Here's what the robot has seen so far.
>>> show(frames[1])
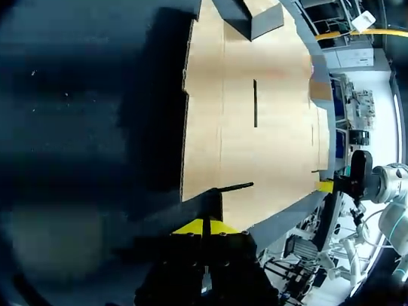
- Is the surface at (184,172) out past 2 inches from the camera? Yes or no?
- Yes.
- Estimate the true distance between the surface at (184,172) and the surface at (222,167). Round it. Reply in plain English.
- Roughly 1 inch.
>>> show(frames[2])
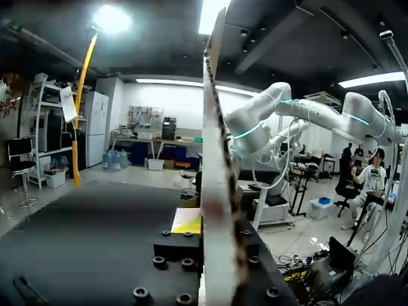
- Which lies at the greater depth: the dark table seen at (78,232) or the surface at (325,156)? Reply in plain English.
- The surface at (325,156) is farther.
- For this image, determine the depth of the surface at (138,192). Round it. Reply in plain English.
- Somewhere near 23 inches.
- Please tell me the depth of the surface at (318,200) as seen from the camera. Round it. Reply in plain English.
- I'd say 79 inches.
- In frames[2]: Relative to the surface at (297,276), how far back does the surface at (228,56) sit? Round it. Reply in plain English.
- Around 121 inches, I think.
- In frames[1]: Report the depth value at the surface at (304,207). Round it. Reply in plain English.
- Somewhere near 10 inches.
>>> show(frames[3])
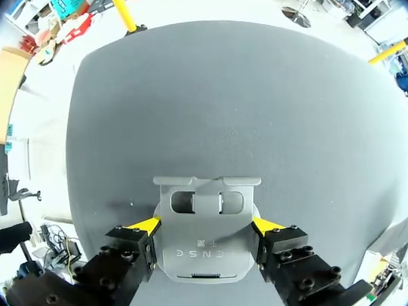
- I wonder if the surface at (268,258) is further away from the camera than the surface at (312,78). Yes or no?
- No.
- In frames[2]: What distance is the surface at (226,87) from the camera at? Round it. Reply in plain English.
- 188 inches or so.
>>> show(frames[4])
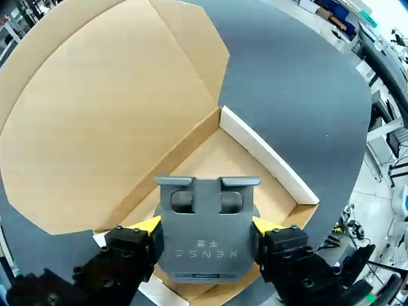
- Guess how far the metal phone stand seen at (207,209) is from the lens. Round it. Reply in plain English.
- Somewhere near 4 inches.
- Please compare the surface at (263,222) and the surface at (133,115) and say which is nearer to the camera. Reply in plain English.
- Going with the surface at (263,222).
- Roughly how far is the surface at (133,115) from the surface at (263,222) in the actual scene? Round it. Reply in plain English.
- roughly 5 inches
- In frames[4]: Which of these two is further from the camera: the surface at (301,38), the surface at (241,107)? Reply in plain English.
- My answer is the surface at (301,38).
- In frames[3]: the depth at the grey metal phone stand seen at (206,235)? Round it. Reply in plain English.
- Roughly 4 inches.
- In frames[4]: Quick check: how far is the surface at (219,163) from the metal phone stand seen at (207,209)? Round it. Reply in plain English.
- Close to 3 inches.
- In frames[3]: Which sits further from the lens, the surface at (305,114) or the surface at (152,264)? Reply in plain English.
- Farther: the surface at (305,114)
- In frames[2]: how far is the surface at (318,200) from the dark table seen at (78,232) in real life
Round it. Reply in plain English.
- Best guess: 112 inches.
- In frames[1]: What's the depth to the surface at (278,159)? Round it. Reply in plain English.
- Roughly 6 inches.
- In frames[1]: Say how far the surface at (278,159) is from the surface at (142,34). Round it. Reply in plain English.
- roughly 6 inches
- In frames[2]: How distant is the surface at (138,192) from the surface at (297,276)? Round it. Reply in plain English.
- It comes to 49 inches.
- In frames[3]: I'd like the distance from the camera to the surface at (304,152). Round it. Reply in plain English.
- Roughly 7 inches from the viewpoint.
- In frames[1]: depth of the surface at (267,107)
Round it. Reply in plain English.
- I'd say 5 inches.
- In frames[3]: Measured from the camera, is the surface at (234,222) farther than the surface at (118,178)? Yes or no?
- No.
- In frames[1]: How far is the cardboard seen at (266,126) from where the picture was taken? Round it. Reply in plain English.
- It's roughly 5 inches from the lens.
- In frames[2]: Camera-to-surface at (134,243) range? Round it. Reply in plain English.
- I'd estimate 12 inches.
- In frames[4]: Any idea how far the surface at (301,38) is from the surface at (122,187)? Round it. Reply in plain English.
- That's roughly 17 inches.
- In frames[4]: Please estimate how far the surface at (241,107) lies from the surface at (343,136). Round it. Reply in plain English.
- Somewhere around 7 inches.
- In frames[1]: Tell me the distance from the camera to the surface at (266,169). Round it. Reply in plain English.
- It's 5 inches away.
